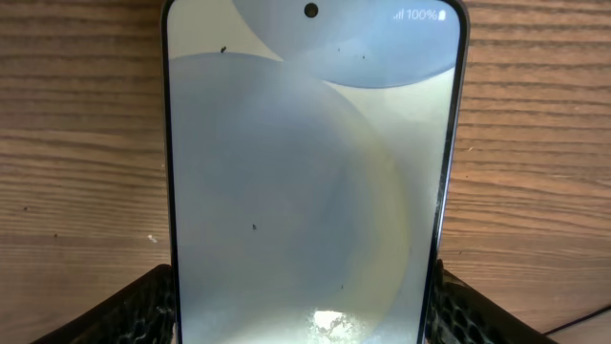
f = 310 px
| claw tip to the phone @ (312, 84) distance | 0.06 metres. |
